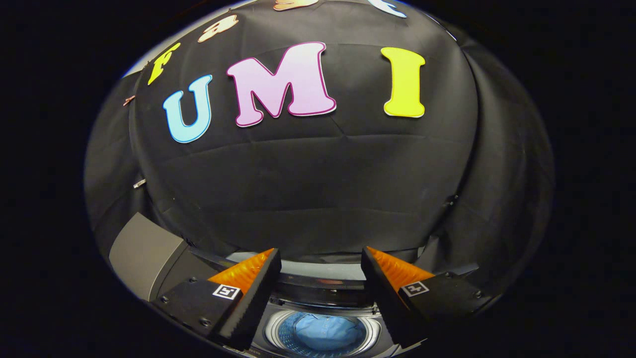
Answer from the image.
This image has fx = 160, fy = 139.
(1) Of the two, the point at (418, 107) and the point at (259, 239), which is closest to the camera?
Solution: The point at (418, 107).
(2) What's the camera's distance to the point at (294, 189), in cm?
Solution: 64.5 centimeters.
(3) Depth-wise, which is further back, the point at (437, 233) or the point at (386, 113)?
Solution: The point at (437, 233).
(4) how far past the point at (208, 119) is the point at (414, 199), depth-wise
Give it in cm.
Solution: 17.1 centimeters.
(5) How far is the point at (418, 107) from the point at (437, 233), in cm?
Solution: 72.6 centimeters.
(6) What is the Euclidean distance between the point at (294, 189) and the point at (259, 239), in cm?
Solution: 46.9 centimeters.
